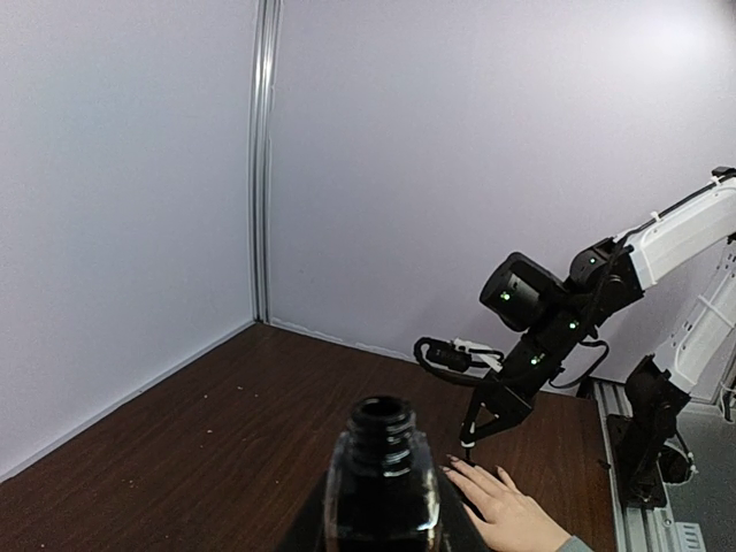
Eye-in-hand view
What distance separates the surface at (461, 459) from the camera? Report lengths in centimetres. A rough figure will do. Answer: 46 centimeters
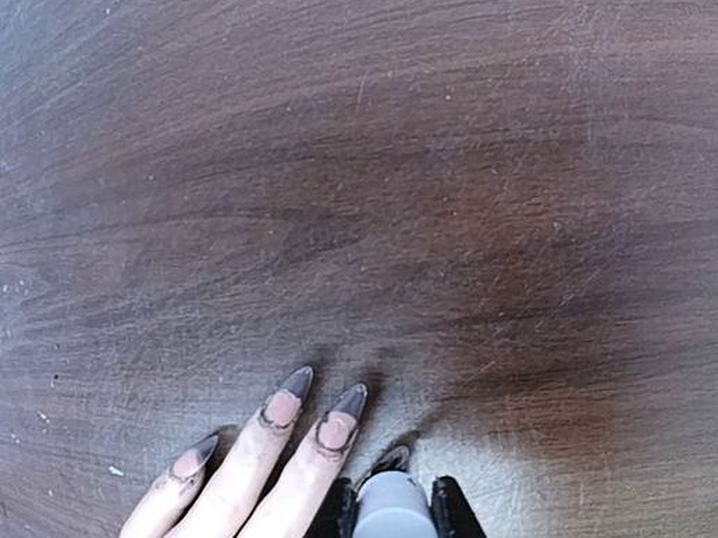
What distance separates the surface at (203, 104) from the camera? Report lengths in centimetres. A rough figure will do. Answer: 17 centimeters
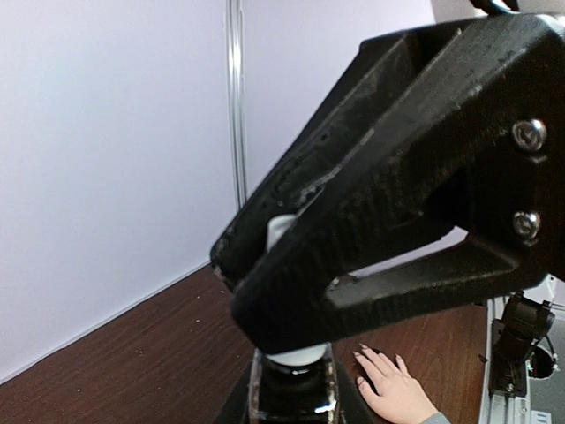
What distance separates the surface at (445, 269) from the camera? Report lengths in centimetres. A rough figure will do. Answer: 6 centimeters
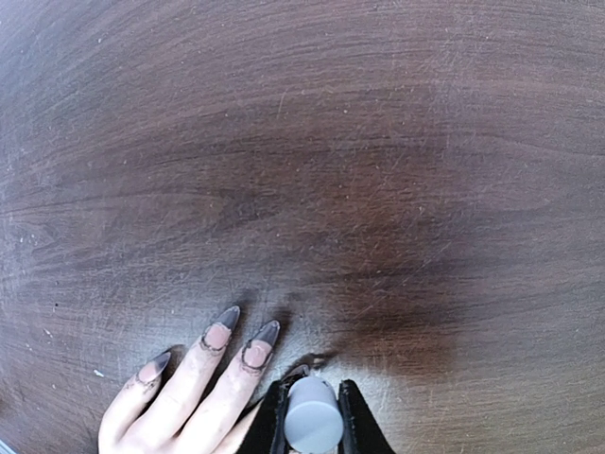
What distance separates the surface at (80, 123) from the camera? Report lengths in centimetres. A rough figure will do. Answer: 16 centimeters
